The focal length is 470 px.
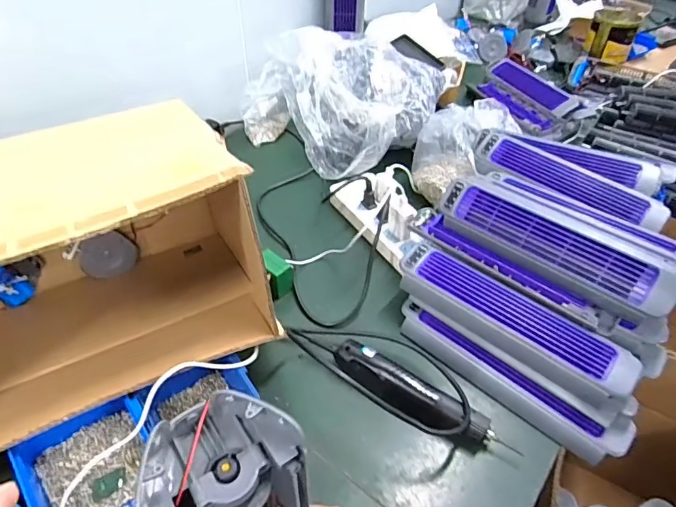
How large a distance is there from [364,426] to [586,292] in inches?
12.61

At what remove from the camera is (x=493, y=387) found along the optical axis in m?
0.600

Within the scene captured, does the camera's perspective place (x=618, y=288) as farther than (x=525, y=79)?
No

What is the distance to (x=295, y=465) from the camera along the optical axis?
0.256 m

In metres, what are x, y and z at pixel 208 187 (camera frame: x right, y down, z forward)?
(-0.119, -0.060, 0.432)

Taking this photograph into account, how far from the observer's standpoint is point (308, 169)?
0.902 meters

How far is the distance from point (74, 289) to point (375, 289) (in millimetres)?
447

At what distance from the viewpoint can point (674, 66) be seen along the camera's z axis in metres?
1.239

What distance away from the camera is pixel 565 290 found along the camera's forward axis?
0.603 m

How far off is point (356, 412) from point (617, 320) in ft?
1.126

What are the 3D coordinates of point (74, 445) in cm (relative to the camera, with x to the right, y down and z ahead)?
(-28.8, 21.0, 51.4)

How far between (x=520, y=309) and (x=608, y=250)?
123 millimetres

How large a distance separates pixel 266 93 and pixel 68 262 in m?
0.538

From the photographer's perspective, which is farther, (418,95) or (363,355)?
(418,95)

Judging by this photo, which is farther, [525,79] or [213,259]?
[525,79]

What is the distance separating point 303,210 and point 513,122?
1.567 ft

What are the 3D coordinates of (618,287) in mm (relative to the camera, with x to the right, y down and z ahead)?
(333, 40, 559)

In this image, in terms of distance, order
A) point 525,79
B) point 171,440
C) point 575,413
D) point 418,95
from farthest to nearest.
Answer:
point 525,79 → point 418,95 → point 575,413 → point 171,440

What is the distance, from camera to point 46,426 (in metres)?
0.467

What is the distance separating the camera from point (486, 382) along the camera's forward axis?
1.981ft

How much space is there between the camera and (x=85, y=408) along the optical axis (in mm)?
485

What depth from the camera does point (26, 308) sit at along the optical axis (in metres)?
0.661

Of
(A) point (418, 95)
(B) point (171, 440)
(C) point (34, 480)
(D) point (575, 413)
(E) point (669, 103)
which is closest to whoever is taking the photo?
(B) point (171, 440)
